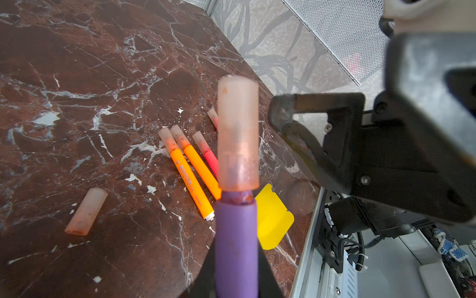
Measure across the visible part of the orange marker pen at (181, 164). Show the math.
True size: about 13.5 cm
Opposite edges: (162, 128), (211, 219)
Size in the image = sqrt((211 - 162)^2 + (219 - 128)^2) = 103 px
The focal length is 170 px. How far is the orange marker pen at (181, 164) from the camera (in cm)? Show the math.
Depth = focal length * true size / size in the image = 170 * 13.5 / 103 = 22.3 cm
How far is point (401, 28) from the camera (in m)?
0.106
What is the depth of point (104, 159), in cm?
18.6
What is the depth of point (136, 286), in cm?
14.9
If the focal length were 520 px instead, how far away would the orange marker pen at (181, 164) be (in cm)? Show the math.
Depth = focal length * true size / size in the image = 520 * 13.5 / 103 = 68.2 cm
